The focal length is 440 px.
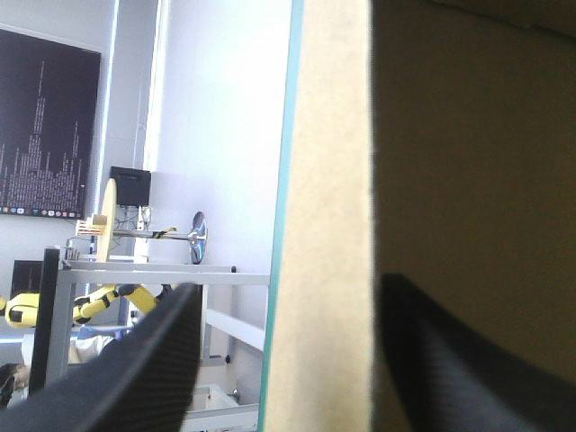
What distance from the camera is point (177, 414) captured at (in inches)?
3.90

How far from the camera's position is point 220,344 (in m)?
2.370

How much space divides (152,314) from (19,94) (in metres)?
4.731

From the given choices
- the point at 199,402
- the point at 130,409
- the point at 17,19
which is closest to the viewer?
the point at 130,409

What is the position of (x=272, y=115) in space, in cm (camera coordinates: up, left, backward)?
(38.4, 6.0, -218.1)

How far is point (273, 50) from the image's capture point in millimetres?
2260

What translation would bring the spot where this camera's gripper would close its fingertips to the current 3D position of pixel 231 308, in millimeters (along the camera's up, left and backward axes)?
(-529, 259, -2058)

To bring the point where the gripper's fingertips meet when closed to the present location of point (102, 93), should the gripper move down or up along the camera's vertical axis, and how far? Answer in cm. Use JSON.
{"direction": "up", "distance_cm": 100.9}

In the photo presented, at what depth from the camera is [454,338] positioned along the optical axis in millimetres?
84

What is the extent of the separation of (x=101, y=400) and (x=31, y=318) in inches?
118.31

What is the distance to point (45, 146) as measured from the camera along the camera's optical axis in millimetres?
4199

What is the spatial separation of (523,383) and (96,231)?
9.969 ft

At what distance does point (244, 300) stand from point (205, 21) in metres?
2.250

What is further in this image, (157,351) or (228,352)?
(228,352)

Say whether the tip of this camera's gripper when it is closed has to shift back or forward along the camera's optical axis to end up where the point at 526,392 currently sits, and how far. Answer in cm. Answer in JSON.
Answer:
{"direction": "back", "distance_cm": 5.4}

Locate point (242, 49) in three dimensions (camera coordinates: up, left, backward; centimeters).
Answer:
(84.9, 24.7, -263.2)

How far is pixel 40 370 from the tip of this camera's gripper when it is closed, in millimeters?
1478

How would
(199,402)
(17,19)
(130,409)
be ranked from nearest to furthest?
(130,409) → (199,402) → (17,19)

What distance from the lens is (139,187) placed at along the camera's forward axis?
4.253 metres

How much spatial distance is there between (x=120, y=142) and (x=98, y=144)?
198mm

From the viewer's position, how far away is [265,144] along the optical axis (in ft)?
7.262

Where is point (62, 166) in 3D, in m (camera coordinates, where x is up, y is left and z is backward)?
(0.264, 2.107, -4.263)

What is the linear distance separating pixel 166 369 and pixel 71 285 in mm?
1544

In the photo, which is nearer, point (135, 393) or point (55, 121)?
point (135, 393)

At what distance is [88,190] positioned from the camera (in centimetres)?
434.3

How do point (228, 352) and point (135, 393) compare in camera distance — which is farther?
point (228, 352)

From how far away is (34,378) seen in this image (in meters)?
1.314
